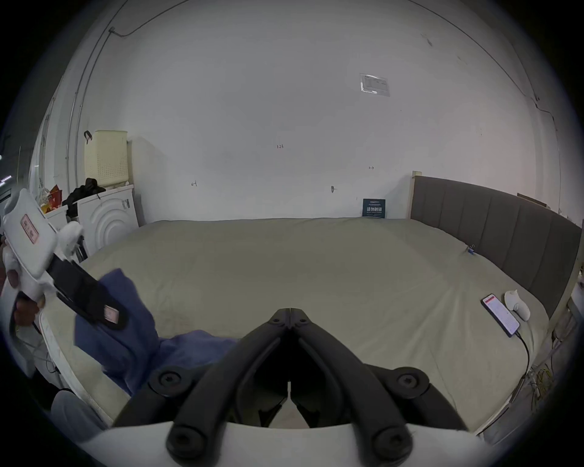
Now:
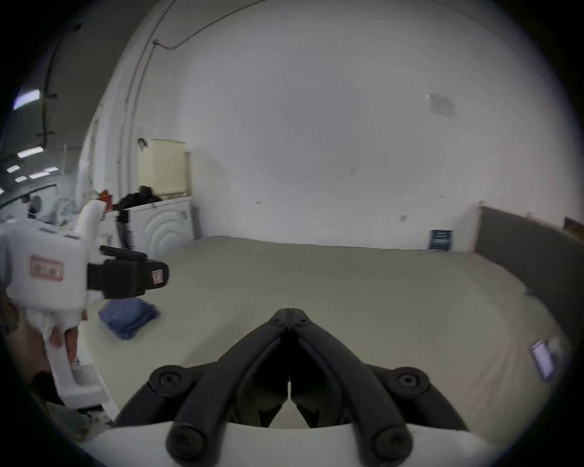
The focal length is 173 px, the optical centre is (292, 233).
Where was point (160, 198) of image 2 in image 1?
[104, 188]
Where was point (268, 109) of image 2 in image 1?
[204, 93]
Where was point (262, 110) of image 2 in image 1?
[199, 95]
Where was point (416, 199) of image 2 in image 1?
[345, 170]
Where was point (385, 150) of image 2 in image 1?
[314, 125]
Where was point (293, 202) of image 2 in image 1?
[226, 180]
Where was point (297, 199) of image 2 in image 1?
[229, 177]
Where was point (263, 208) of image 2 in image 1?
[199, 189]
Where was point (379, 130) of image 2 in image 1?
[308, 108]
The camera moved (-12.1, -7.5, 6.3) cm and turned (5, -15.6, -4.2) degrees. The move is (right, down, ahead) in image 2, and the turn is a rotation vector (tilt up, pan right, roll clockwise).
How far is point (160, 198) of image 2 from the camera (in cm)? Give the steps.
Match in image 1: (104, 188)
Lens distortion: too large to triangulate
Estimated depth ≈ 100.6 cm
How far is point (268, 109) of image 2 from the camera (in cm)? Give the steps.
Match in image 1: (204, 93)
Lens distortion: too large to triangulate
Estimated depth ≈ 100.3 cm
